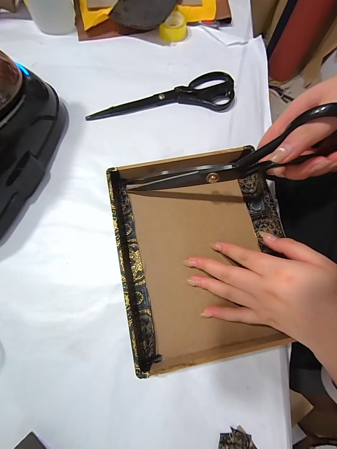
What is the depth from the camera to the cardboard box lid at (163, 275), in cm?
25.1
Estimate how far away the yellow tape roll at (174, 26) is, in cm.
35.2
